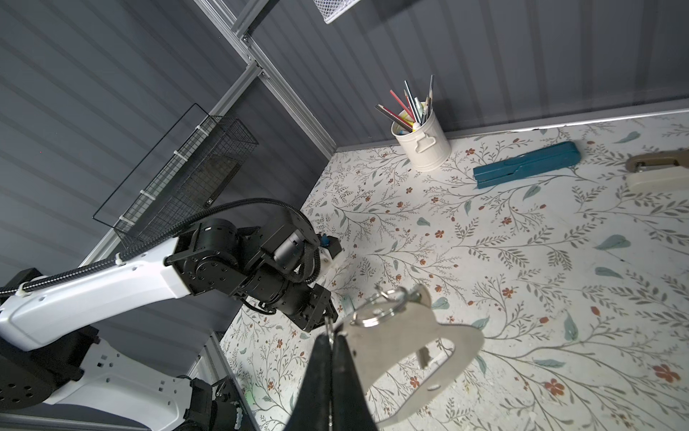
1. Depth reading at the spot at (262,340)? A rough figure will do.
Roughly 0.61 metres.
2. Depth reading at the spot at (44,102)? A rough figure will do.
Roughly 0.47 metres.
3. Depth reading at the spot at (576,234)? A rough figure will do.
Roughly 0.35 metres.
4. Depth reading at the spot at (407,188)? A rough figure will do.
Roughly 0.59 metres.
5. Depth reading at the spot at (257,382)? A rough figure will do.
Roughly 0.55 metres.
6. Depth reading at the spot at (295,236)? A rough figure will do.
Roughly 0.32 metres.
7. Camera-to-spot at (619,331) range? A rough figure will do.
Roughly 0.28 metres.
8. Say how far the spot at (295,236) is from the spot at (576,234). A rough figure will do.
Roughly 0.39 metres.
